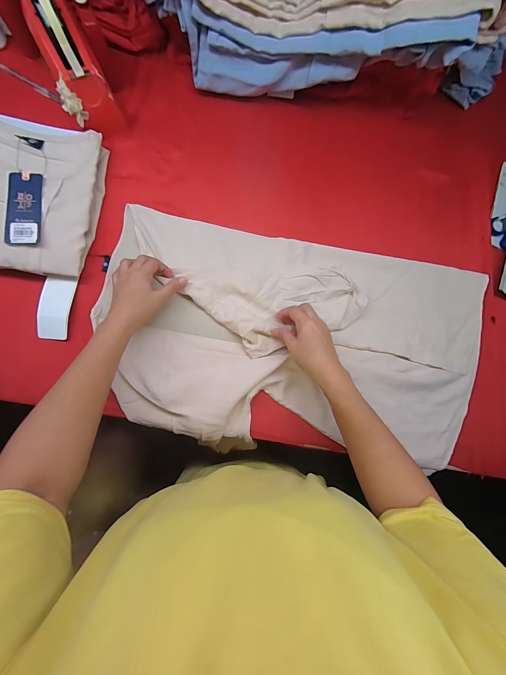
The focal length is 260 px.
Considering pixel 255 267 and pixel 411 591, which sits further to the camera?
pixel 255 267

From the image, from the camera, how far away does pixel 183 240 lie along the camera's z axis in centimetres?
46.2

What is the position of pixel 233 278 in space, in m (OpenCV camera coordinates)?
(-0.033, -0.099, 0.436)

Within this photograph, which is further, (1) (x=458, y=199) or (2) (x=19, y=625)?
(1) (x=458, y=199)

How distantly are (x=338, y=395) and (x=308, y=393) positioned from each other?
101 mm

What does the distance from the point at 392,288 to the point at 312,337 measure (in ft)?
0.784

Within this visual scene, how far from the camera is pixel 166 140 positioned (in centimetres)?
49.0

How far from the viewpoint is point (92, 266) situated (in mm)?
435

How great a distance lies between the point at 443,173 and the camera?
1.765 ft

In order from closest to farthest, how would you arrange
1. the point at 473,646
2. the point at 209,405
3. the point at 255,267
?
the point at 473,646, the point at 209,405, the point at 255,267

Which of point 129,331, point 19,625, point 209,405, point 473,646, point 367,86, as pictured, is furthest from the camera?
point 367,86

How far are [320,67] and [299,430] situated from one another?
62.3 cm

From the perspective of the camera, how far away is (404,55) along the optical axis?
1.349 feet

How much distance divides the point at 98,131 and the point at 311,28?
38.0 centimetres

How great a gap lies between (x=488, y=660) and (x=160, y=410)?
392mm

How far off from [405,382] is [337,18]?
1.920 feet

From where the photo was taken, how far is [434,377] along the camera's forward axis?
0.473 m

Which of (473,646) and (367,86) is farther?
(367,86)

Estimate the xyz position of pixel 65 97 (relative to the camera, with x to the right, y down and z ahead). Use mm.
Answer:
(-287, -368, 398)

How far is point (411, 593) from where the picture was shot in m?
0.177

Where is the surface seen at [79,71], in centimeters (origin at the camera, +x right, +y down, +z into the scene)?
(-26.3, -40.2, 39.3)

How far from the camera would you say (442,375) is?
47.3 cm

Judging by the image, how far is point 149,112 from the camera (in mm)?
492
